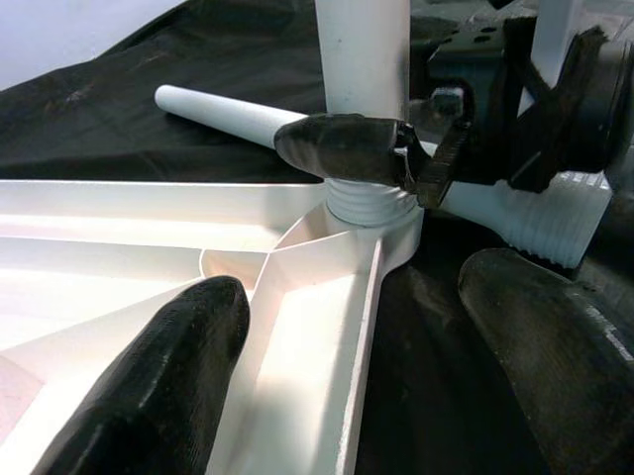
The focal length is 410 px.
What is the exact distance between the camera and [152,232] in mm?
269

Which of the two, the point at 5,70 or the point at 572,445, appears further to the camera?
the point at 5,70

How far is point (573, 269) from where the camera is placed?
197 mm

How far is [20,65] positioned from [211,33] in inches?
8.51

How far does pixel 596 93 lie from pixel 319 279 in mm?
127

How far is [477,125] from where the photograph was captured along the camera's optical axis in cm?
14.5

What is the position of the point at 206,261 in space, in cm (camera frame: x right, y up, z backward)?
(-5.5, -1.2, -19.5)

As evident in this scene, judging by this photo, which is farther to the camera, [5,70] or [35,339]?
[5,70]

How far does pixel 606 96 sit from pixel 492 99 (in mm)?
34

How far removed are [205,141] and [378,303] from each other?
21.4 centimetres

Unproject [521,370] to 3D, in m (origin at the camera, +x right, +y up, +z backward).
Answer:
(0.041, -0.027, -0.080)

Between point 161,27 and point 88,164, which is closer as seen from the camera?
point 88,164

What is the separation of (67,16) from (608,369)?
1.938ft

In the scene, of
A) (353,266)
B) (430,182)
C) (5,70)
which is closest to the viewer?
(430,182)

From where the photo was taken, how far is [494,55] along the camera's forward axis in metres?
0.130

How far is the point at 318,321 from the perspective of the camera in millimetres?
191

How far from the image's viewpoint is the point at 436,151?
14.7 centimetres

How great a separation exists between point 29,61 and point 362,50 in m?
0.472

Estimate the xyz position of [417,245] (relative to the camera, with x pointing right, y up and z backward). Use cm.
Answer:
(5.4, -0.4, -22.3)

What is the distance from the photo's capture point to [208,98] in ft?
1.108

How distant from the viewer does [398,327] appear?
204mm

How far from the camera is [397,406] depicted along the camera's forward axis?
178mm

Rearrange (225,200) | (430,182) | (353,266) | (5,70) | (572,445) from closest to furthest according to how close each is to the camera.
1. (572,445)
2. (430,182)
3. (353,266)
4. (225,200)
5. (5,70)
